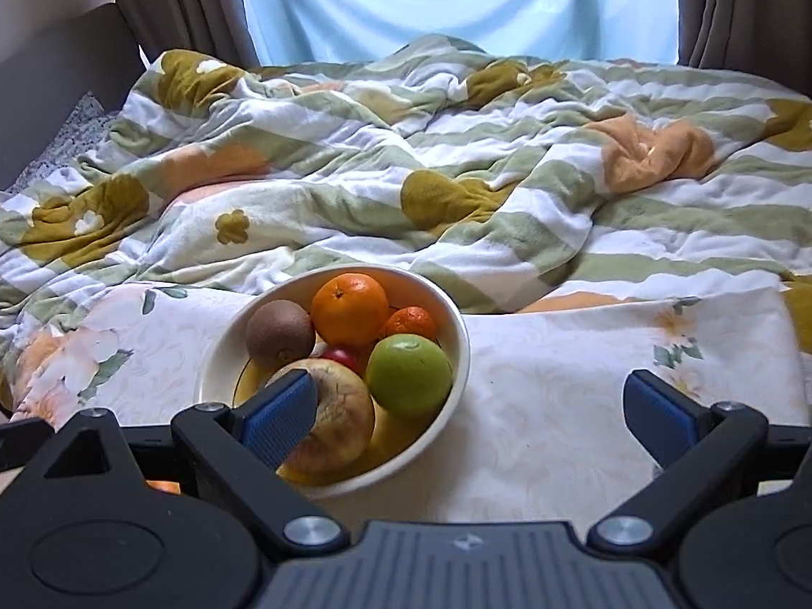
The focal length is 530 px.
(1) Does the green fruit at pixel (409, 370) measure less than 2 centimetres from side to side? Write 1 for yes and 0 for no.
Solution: 0
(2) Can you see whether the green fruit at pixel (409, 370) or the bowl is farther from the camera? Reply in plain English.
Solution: It's the bowl.
